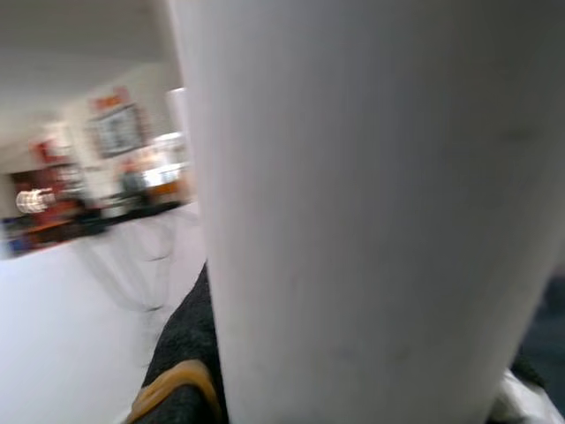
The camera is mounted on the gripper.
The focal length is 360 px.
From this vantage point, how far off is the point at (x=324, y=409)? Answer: ~2.4 inches
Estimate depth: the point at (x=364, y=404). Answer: ~2.4 inches
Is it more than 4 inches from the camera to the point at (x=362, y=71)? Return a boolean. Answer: false
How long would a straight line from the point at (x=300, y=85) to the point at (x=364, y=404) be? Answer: ~2.1 inches
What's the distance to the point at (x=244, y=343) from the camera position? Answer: ~2.5 inches
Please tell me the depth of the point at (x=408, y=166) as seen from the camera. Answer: ~1.8 inches
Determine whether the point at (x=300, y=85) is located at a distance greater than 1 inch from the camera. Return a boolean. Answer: true
